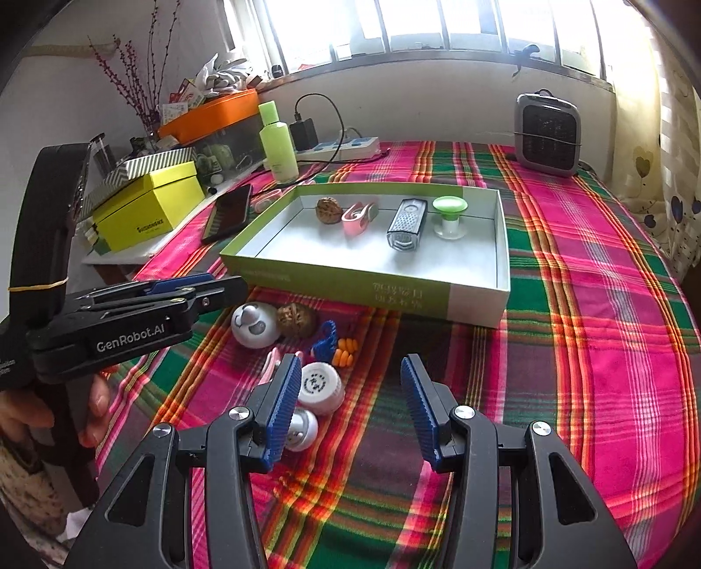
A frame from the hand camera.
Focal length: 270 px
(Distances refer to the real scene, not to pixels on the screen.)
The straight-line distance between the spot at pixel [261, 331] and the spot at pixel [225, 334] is two inches.
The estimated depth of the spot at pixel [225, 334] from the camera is eight inches.
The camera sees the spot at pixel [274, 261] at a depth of eight inches.
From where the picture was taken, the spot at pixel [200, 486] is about five inches away.
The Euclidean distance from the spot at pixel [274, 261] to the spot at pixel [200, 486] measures seven inches.
